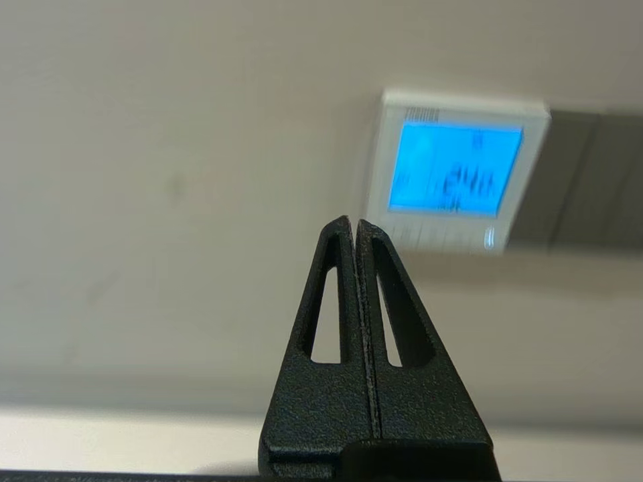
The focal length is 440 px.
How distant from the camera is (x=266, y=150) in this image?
244 mm

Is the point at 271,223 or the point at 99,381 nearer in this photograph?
the point at 271,223

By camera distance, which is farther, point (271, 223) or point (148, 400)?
point (148, 400)

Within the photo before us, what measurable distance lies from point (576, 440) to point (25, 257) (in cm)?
43.0

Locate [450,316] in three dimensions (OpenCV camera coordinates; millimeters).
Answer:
(92, 54, 312)

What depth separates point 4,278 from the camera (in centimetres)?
29.0

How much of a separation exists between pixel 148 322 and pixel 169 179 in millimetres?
119

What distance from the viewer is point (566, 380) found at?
1.146 feet

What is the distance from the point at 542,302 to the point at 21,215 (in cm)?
34.8

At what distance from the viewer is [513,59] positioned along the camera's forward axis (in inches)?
8.60

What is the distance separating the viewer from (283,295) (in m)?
0.302

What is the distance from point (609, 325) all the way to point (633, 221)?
0.100 meters

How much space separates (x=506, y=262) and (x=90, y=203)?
265mm

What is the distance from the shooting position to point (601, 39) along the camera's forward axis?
214mm

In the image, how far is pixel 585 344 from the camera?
32.8 centimetres

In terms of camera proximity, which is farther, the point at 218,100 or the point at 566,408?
the point at 566,408

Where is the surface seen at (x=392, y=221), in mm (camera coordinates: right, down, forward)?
(41, -11, 252)

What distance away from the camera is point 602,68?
8.71 inches

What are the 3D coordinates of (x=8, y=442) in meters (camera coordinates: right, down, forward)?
(-0.224, 0.144, 0.303)

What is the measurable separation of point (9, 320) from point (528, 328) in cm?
37.9

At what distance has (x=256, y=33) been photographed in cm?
21.1
